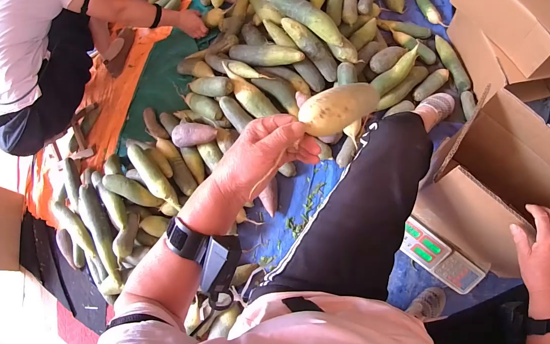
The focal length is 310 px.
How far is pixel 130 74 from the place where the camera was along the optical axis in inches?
41.49

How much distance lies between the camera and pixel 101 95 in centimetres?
105.1

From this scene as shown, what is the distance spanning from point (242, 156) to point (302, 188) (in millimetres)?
549

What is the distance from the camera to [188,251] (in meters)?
0.33

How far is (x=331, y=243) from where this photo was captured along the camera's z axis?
0.44 meters

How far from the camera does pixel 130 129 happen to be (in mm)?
974

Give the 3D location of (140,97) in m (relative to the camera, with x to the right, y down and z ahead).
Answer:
(-0.497, -0.246, 1.013)

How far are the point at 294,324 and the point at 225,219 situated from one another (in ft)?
0.45

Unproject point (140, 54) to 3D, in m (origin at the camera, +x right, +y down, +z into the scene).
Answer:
(-0.554, -0.429, 1.070)

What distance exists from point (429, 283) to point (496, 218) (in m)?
0.44

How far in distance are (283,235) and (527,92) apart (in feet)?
3.06

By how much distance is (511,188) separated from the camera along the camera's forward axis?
562mm

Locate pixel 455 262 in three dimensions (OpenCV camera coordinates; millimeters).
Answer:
(453, 252, 683)

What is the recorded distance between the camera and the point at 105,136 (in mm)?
984

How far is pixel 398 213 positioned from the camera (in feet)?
1.42

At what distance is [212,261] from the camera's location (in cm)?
31.4

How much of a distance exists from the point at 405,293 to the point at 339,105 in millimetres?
636

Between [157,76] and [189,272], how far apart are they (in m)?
0.90
